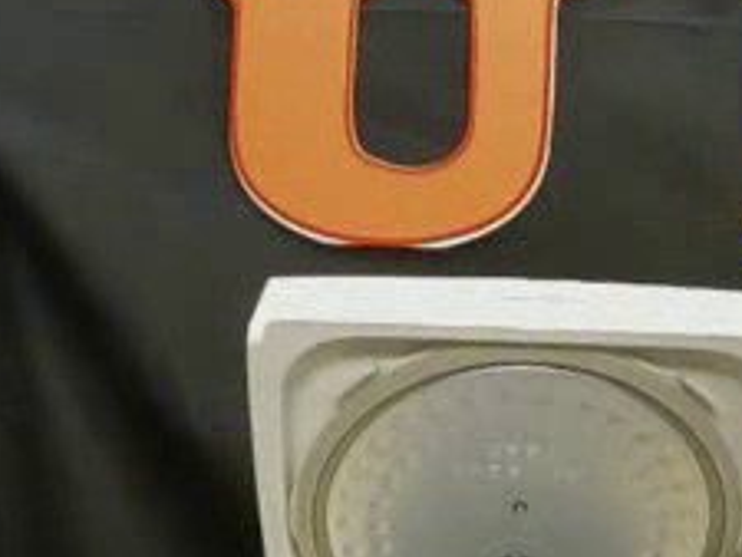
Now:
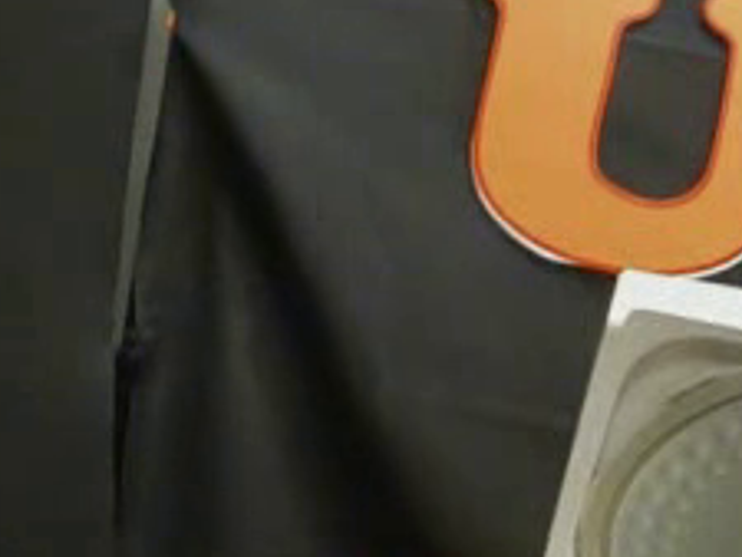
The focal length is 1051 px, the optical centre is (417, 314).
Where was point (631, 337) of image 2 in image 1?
[276, 348]
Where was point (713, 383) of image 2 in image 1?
[377, 379]
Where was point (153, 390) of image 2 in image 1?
out of view
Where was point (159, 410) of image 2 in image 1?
out of view
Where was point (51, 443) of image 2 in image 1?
out of view
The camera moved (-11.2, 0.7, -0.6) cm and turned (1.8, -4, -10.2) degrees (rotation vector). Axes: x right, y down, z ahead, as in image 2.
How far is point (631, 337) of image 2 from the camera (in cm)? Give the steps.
Match in image 1: (276, 348)
Lens distortion: small
Without the rotation = (276, 348) rotated by (-1.8, 4, 10.2) degrees = (343, 362)
Parallax in x = 343 - 631 = -288 px
Pixels from centre = 343 - 417 = -74 px
Depth = (focal length * move right - pixels from centre * move ahead) / parallax = (1051 * (-11.2) - (-74) * (-0.6)) / (-288) = (-11771.2 - 44.4) / (-288) = -11815.6 / (-288) = 41.0 cm
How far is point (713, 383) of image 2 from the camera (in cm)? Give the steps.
Match in image 1: (377, 379)
Lens distortion: too large to triangulate
Estimated depth: about 41.4 cm
